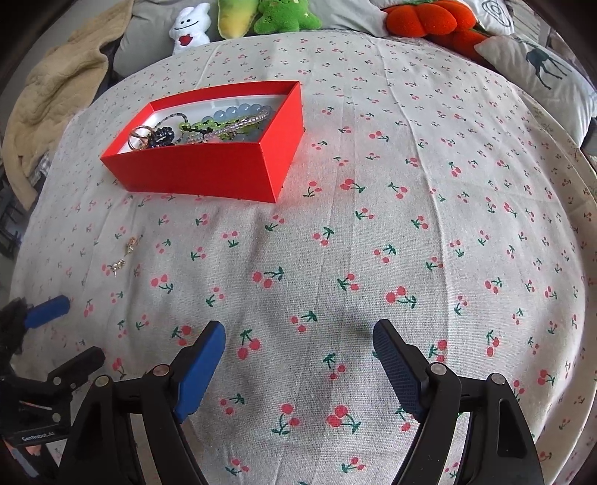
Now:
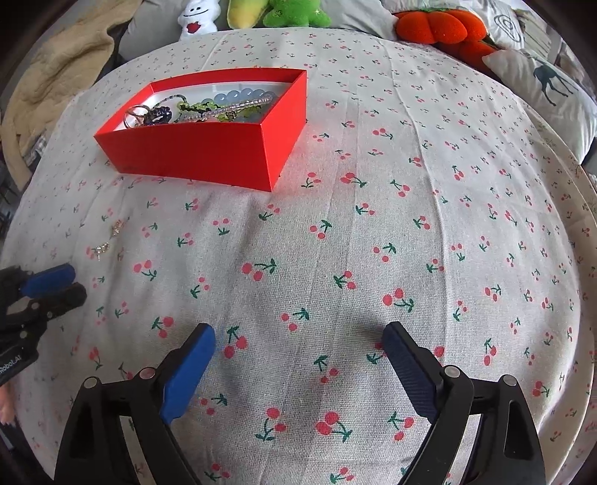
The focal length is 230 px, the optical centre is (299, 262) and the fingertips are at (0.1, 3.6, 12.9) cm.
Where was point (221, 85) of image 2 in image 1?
[219, 102]
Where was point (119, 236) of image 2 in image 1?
[134, 253]
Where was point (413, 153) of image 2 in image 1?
[410, 153]
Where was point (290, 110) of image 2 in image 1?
[287, 123]
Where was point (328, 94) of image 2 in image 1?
[323, 101]
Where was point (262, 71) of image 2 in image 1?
[257, 85]
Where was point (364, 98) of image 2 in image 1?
[359, 101]
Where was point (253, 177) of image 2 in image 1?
[257, 190]
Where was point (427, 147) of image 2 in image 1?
[423, 146]
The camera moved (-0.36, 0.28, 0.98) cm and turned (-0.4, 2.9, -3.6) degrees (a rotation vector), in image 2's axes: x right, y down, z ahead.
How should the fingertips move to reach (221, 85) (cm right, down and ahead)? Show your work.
Match in image 1: (219, 102)
Lens distortion: too large to triangulate
Depth by eye ≈ 15.2 cm
Right of the camera ≈ -7.0 cm
Down from the camera ≈ -15.8 cm
From the fingertips = (right, down, depth) − fingertips = (-7.0, -15.8, 15.2) − (0.1, 3.6, 12.9) = (-7.1, -19.4, 2.3) cm
Between the fingers? no
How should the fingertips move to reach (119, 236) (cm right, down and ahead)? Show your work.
Match in image 1: (134, 253)
Lens distortion: too large to triangulate
Depth by eye ≈ 13.8 cm
Right of the camera ≈ -14.0 cm
Down from the camera ≈ -2.1 cm
From the fingertips = (right, down, depth) − fingertips = (-14.0, -2.1, 13.8) − (0.1, 3.6, 12.9) = (-14.1, -5.7, 0.9) cm
Between the fingers? no
